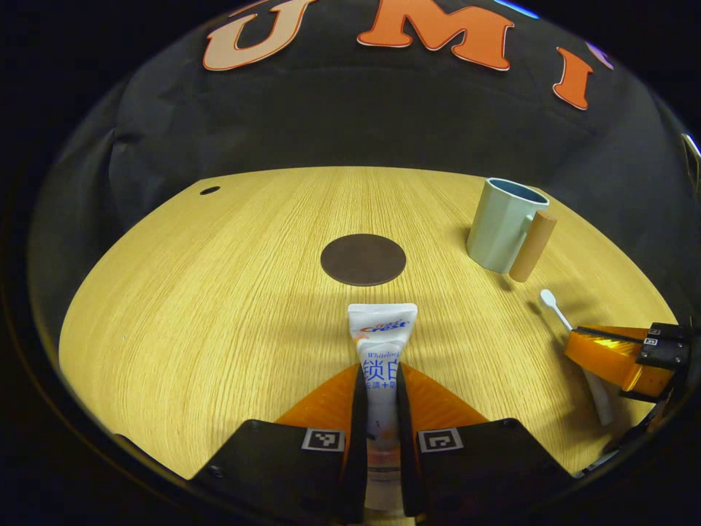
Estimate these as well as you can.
**Which of the table at 204,292 and the spot at pixel 502,204 is the camera farther from?**
table at 204,292

**Tell me the distance from the viewpoint to the white toothpaste at 382,343. Answer in m.**
0.136

**What depth does the camera see the dark round coaster at 363,259 at? Answer in m.**
0.260

**The spot at pixel 335,359 — depth? Answer in m.**
0.164

**Distance of the spot at pixel 204,332 from the lens? Answer in m.**
0.179

**How far is the dark round coaster at 363,259 located from the table at 204,292? Answer in m.**
0.185

**Going by depth from the camera, is the spot at pixel 418,437 the nearer one relative to the spot at pixel 276,149? Return a boolean.**
True

